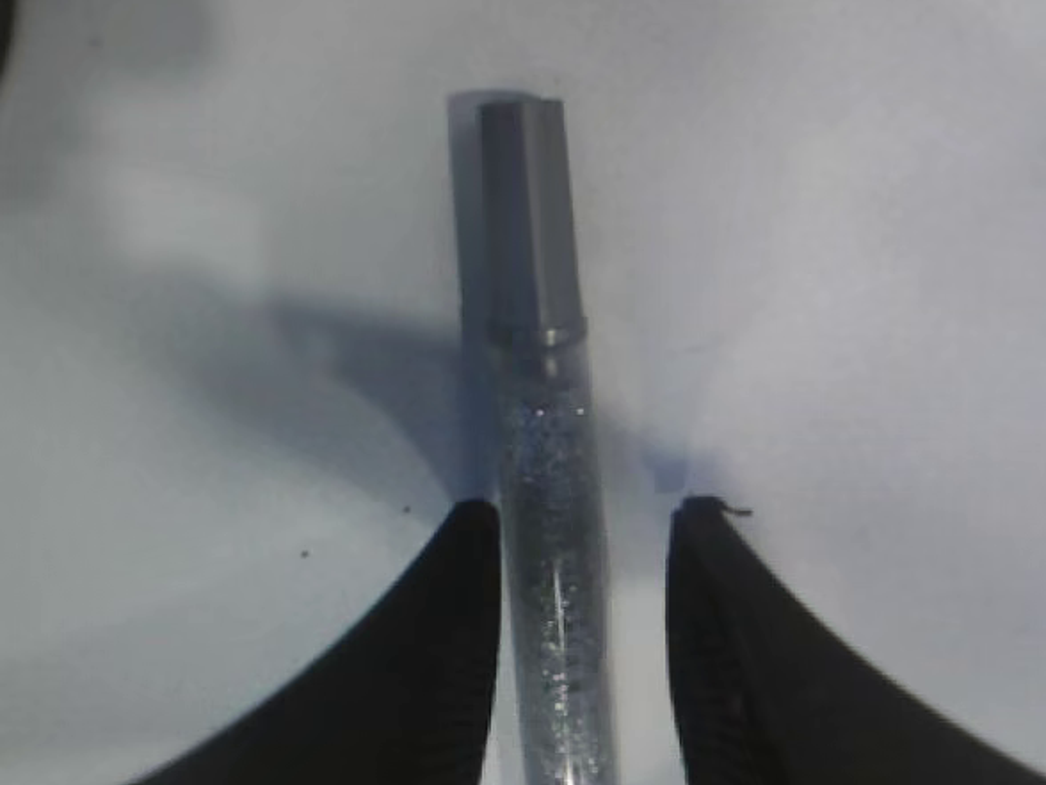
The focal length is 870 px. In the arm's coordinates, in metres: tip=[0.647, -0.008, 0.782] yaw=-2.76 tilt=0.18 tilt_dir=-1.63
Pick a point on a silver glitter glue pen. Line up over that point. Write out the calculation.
Silver glitter glue pen: pixel (536, 333)
Spot straight below the gripper: (583, 546)
Error right in the picture ≈ -0.007 m
Error up in the picture ≈ 0.031 m
Picture right, in the arm's axes = (cos(yaw), sin(yaw)) = (cos(-2.76), sin(-2.76)) = (-0.928, -0.372)
Picture up, in the arm's axes = (-sin(yaw), cos(yaw)) = (0.372, -0.928)
Move = error right × picture right + error up × picture up = -0.007 × (-0.928, -0.372) + 0.031 × (0.372, -0.928) = (0.018, -0.026) m
Goal = tip + move = (0.647, -0.008) + (0.018, -0.026) = (0.665, -0.034) m
Distance to move = √(0.018² + (-0.026)²) = 0.032 m
Lined up to begin with (within 0.02 m)? 0.032 ≥ 0.02, so no
